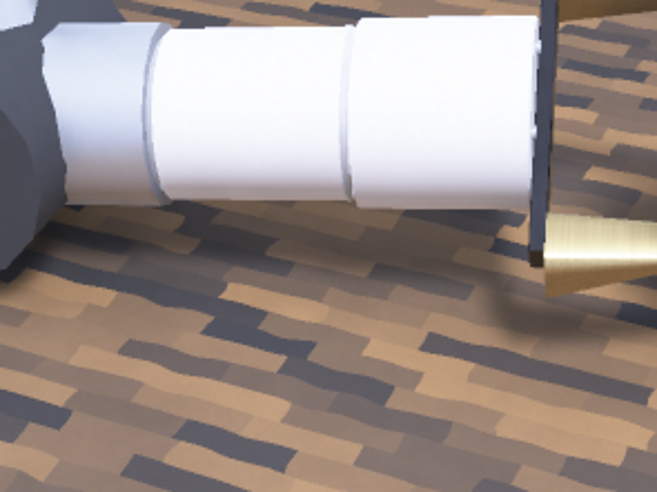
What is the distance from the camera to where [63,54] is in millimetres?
656

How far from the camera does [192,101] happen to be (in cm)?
64.4

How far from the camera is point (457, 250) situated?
722mm

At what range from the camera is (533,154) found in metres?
0.64

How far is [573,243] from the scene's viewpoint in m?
0.62
